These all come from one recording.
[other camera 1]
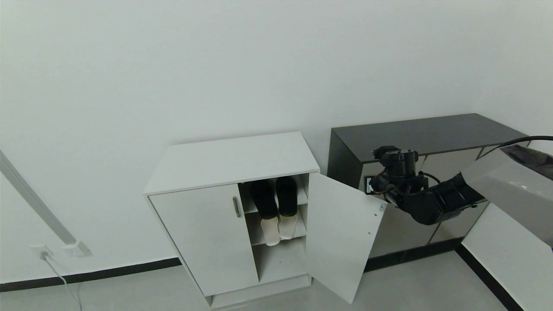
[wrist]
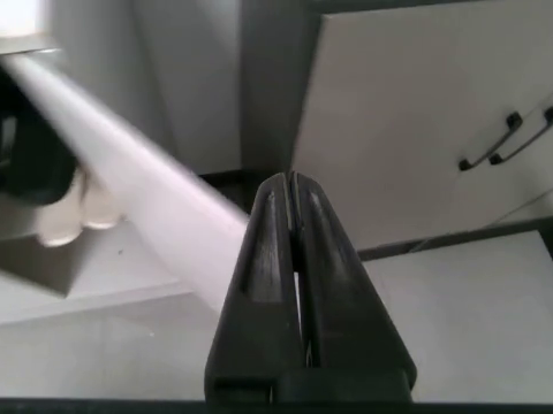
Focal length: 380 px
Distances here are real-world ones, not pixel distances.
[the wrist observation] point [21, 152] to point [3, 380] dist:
80 cm.
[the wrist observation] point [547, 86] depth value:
44 cm.
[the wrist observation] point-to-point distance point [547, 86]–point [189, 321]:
93 cm.
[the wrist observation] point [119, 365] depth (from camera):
99 cm.
